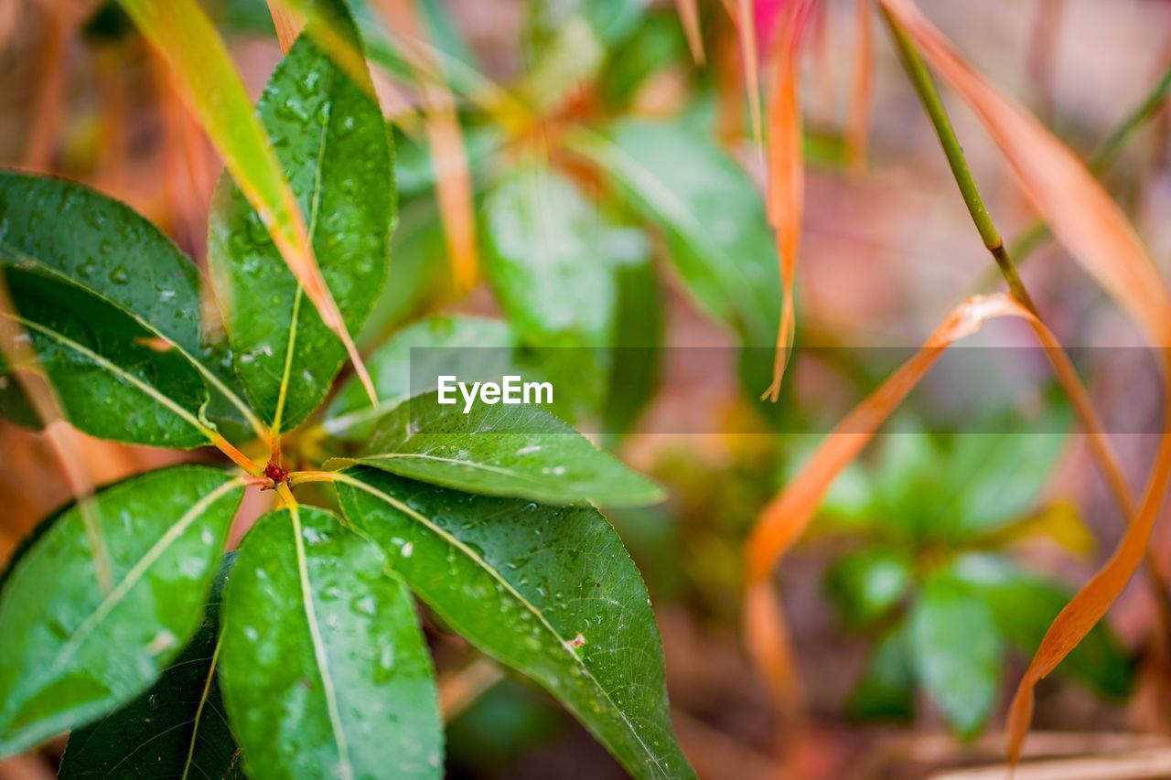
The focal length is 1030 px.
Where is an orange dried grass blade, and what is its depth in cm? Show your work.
Pixel: (849, 445)
Opposite edges: (744, 628), (1039, 322)
Size in the image = √((1039 - 744)² + (628 - 322)²) = 425 px
Physical size ≈ 8.5 cm
Depth = focal length · physical size / size in the image = 1030 · 8.5 / 425 = 20.6 cm
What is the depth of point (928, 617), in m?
0.286
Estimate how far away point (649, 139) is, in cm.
27.7
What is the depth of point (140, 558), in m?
0.148
